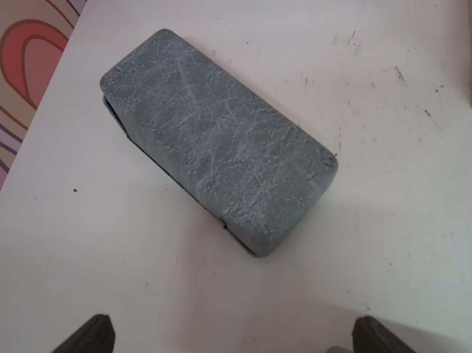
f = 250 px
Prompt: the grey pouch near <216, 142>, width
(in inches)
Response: 2.8 in or so.

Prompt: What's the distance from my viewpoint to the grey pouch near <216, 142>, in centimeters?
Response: I'd estimate 14.2 cm.

